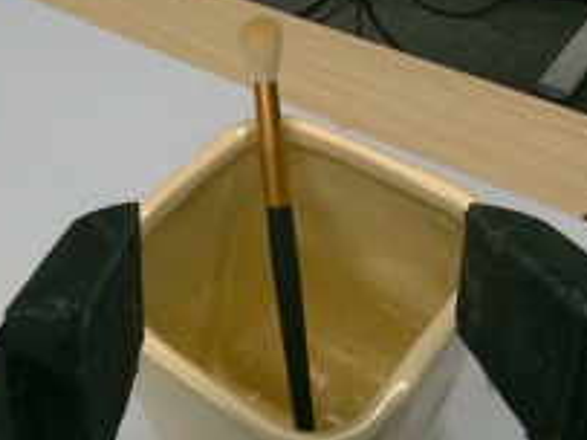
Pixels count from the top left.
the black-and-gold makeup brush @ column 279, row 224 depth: 6.9 in
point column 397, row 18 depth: 59.1 in
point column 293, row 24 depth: 17.4 in
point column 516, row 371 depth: 3.4 in
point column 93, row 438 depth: 2.9 in
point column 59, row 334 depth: 2.6 in
